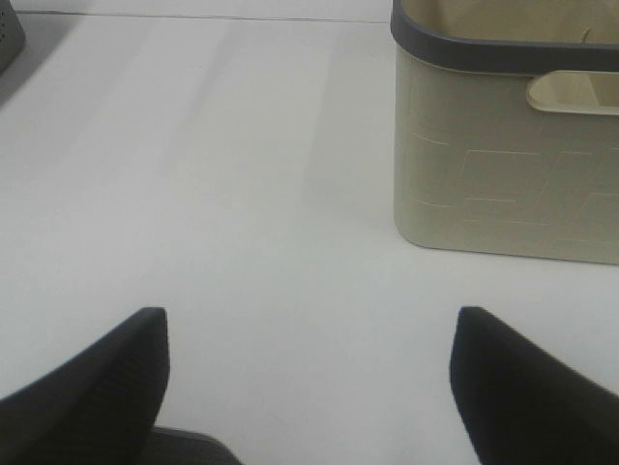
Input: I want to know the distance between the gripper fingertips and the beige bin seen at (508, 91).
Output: approx 22.3 cm
